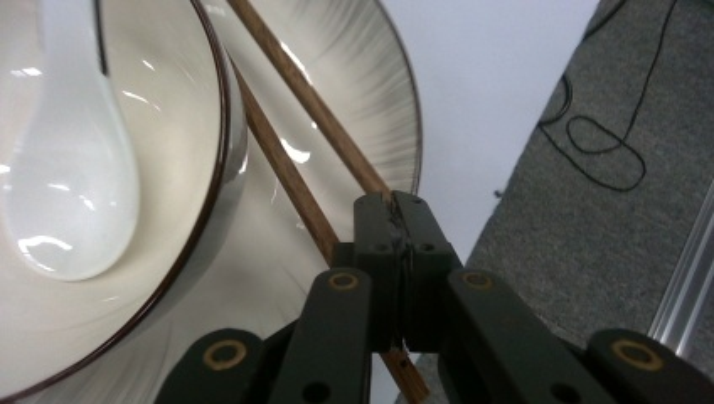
<question>Tell me: the spot at pixel (155,251) or the spot at pixel (442,298), which is nearer the camera?
a. the spot at pixel (155,251)
b. the spot at pixel (442,298)</question>
<answer>b. the spot at pixel (442,298)</answer>
<question>Which sits further from the lens, the spot at pixel (394,69) or the spot at pixel (492,162)?
a. the spot at pixel (394,69)
b. the spot at pixel (492,162)</question>
<answer>b. the spot at pixel (492,162)</answer>
<question>Estimate how far from the lens the spot at pixel (201,317) is.
a. 5.2 in
b. 3.3 in
c. 2.1 in</question>
<answer>a. 5.2 in</answer>
